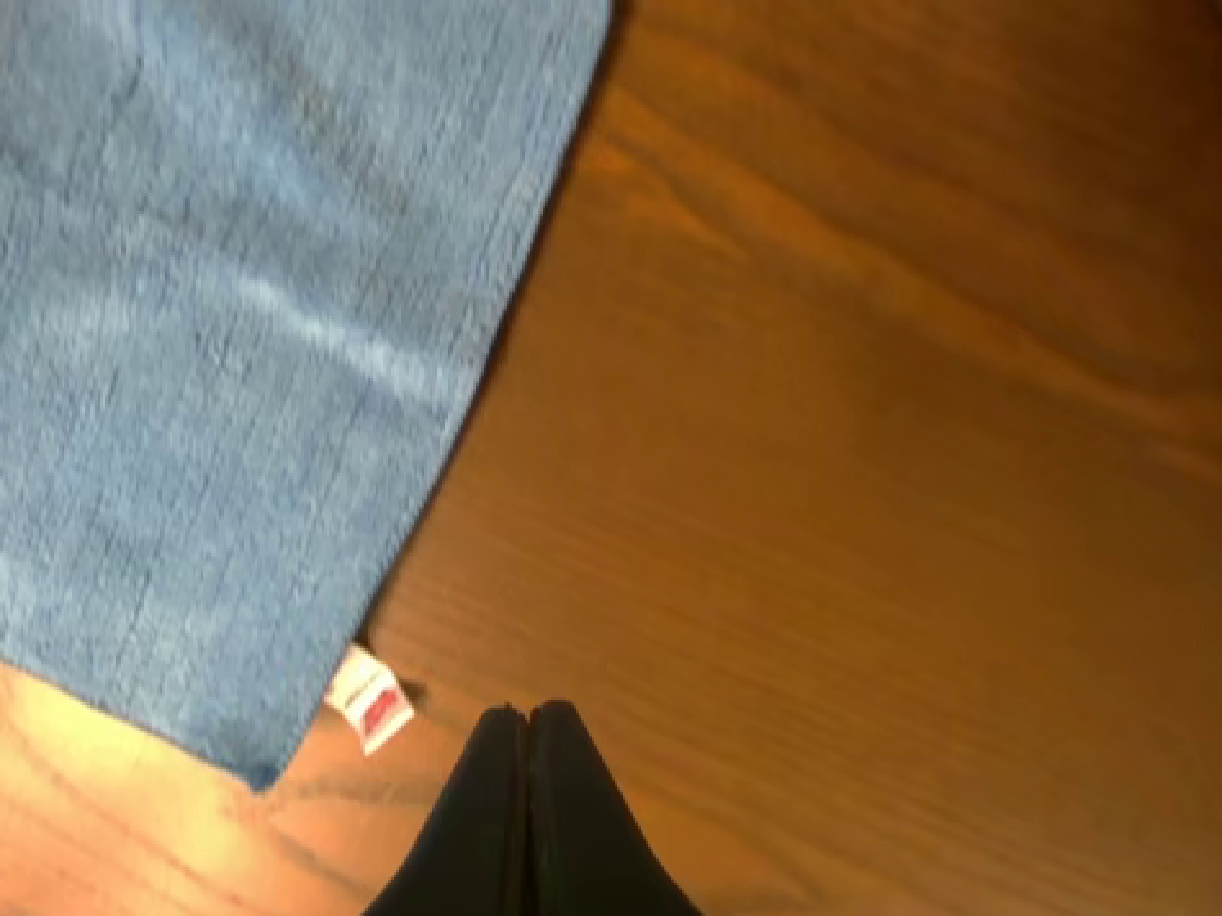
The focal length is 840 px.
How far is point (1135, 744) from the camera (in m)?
0.272
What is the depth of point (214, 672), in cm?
26.9
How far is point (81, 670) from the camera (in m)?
0.269
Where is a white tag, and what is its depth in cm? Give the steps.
Pixel: (366, 698)
Endpoints: (341, 664), (392, 732)
Apparent size = √((392 − 341)² + (732 − 664)²) = 85 px
Actual size ≈ 2.8 cm
Distance from the camera = focal length × actual size / apparent size = 840 × 2.8 / 85 = 27.7 cm
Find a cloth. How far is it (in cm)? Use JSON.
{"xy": [117, 235], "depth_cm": 25.4}
